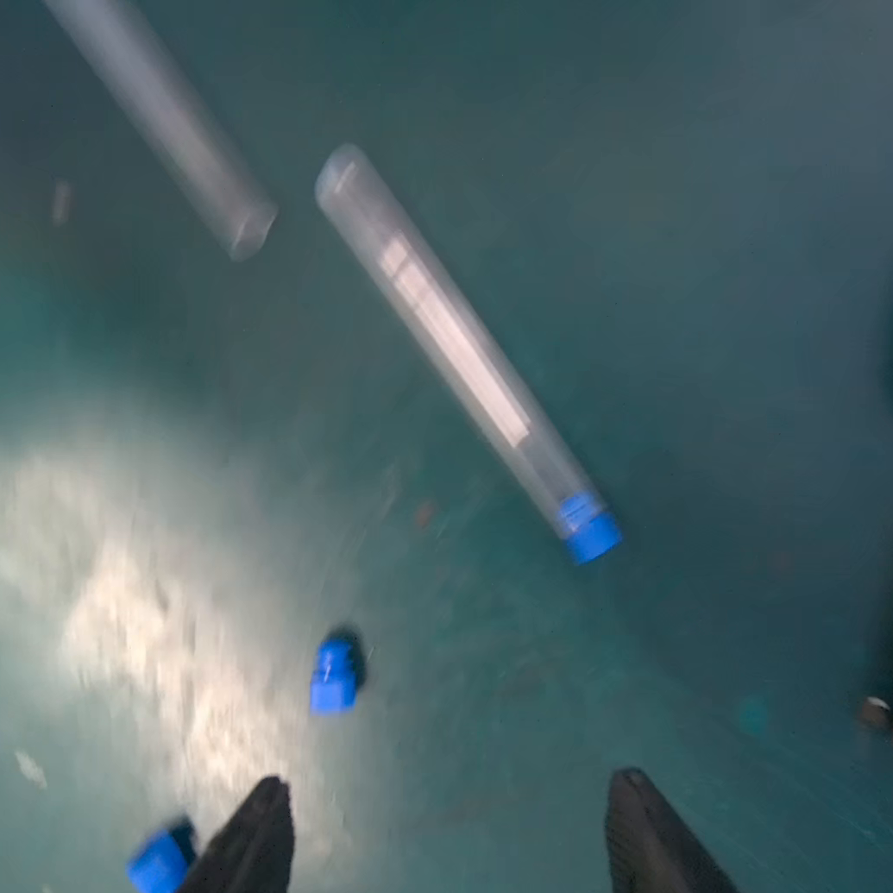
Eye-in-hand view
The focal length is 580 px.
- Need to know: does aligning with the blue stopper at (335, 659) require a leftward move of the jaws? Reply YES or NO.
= YES
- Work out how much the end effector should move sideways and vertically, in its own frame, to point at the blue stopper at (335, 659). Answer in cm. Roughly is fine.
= 4 left, then 6 down
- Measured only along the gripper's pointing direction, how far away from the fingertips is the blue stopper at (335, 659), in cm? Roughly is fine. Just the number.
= 10
